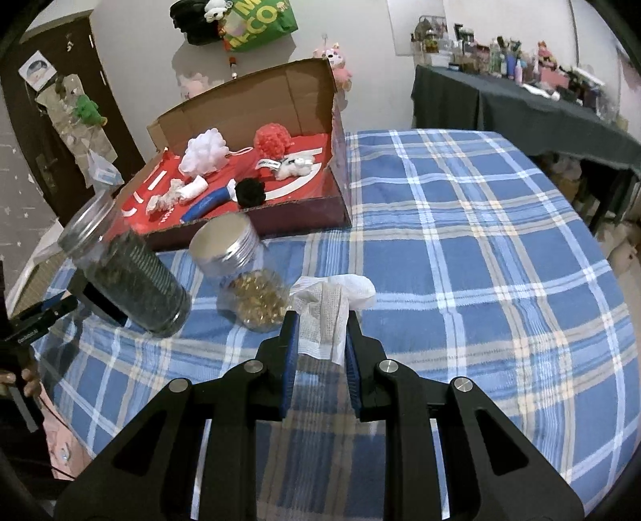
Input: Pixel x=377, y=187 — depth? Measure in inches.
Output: Roughly 10.1 inches.
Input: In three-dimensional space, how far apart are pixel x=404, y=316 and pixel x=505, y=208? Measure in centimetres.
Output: I get 16.4 centimetres.
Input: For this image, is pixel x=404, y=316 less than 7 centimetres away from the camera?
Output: No.
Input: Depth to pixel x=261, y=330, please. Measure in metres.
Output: I'd say 0.169 metres.
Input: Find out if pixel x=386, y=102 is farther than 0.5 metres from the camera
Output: Yes.
